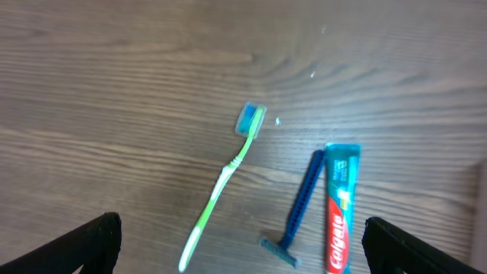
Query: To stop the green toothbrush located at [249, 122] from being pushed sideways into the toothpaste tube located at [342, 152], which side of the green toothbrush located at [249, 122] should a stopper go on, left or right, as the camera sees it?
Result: Right
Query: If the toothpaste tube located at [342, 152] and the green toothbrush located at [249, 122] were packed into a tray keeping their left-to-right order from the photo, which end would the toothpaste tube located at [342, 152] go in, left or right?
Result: Right
